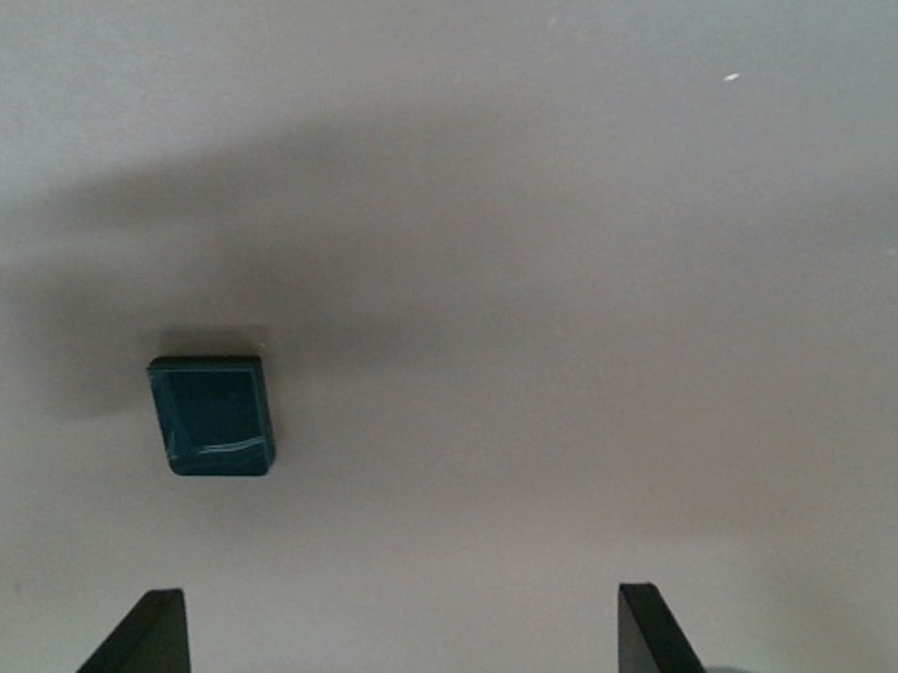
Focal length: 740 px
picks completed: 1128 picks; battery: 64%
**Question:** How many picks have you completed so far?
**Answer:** 1128 picks.

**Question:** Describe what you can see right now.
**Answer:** I see a small, dark, glossy block on a plain greyish surface, with the dark tips of my gripper at the bottom edge.

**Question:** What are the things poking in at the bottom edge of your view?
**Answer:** They look like the two dark fingers of my gripper.

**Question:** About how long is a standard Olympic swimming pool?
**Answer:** 50 metres.

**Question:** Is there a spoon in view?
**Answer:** No, I don't see a spoon.

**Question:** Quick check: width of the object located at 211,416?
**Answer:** The estimated width of the object located at 211,416 is 3.0 inches.

